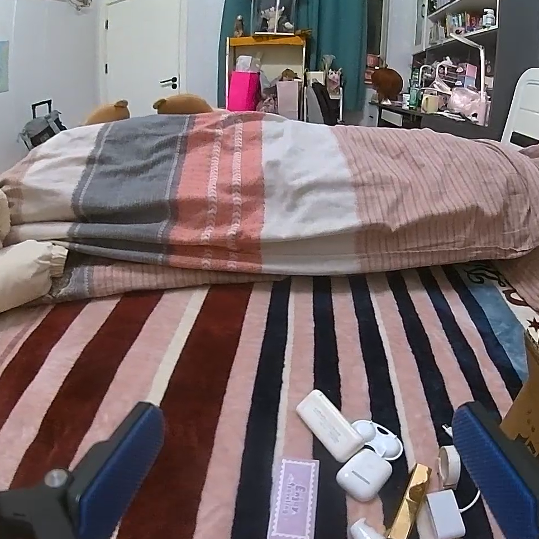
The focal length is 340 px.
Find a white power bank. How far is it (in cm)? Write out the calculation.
Position in the image: (330, 424)
Edge pixels: (317, 438), (342, 414)
Apparent size = √((342 - 317)² + (438 - 414)²) = 35 px
Actual size ≈ 3.5 cm
Distance = focal length · actual size / apparent size = 340 · 3.5 / 35 = 34.0 cm
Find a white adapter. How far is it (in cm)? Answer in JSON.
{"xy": [446, 516], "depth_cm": 25.7}
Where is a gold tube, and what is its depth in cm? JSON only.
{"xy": [411, 494], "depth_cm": 27.6}
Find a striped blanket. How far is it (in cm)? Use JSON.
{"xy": [199, 373], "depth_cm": 40.6}
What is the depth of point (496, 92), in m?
1.149
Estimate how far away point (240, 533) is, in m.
0.248
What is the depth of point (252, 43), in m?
2.052
